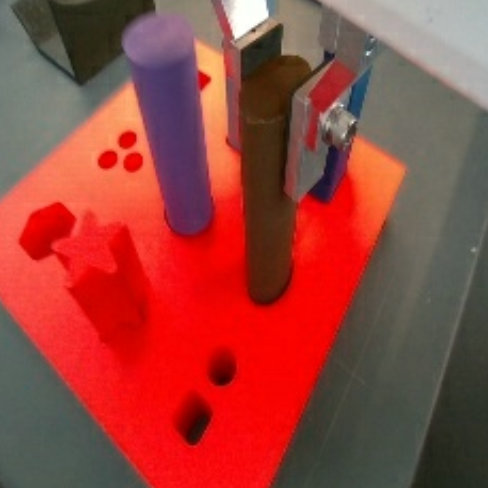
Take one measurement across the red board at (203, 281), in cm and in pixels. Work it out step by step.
Physical size ≈ 22.8 cm
Edges: (27, 177), (325, 353)
Size in the image = √((325 - 27)² + (353 - 177)²) = 346 px
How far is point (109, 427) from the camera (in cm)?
17.0
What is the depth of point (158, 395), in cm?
17.8
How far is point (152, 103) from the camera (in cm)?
15.8
